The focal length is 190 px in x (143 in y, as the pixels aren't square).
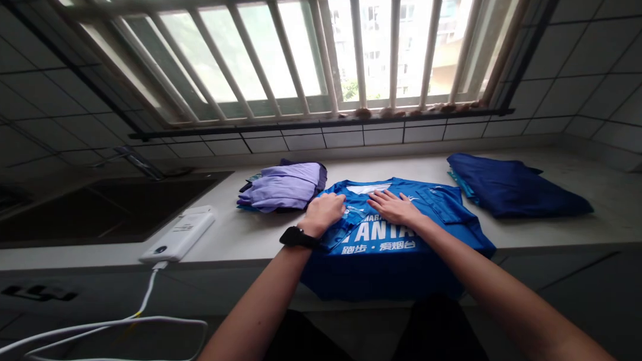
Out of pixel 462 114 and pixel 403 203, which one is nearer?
pixel 403 203

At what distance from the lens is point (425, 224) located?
31.2 cm

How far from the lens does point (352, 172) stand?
63.9cm

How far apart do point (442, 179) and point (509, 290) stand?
0.40 meters

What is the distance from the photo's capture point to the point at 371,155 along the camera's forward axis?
743 millimetres

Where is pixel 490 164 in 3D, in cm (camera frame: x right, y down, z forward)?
(45.5, -6.0, 42.4)

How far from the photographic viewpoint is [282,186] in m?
0.48

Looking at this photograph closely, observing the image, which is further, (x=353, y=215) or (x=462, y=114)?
(x=462, y=114)

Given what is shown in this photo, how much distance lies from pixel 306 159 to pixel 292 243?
56.7 cm

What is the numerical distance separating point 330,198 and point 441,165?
0.44 meters

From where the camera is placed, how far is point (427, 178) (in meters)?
0.52

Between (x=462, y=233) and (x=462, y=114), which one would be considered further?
(x=462, y=114)

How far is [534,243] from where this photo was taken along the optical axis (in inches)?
11.43

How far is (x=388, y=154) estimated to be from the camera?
72.9cm

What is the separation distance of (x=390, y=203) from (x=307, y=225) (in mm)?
212

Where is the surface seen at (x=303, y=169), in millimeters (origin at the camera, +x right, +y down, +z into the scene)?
(-45, -40, 550)

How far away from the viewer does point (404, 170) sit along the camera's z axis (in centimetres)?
58.7

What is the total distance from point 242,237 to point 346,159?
51.4cm

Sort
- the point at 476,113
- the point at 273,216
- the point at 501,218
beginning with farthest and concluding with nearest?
the point at 476,113 > the point at 273,216 > the point at 501,218

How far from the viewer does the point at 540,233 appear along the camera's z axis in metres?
0.29

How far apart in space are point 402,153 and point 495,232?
1.650 ft

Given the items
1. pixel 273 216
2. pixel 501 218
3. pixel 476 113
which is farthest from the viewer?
pixel 476 113

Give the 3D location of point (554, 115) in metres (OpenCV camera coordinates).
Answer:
(0.798, -0.302, 0.509)
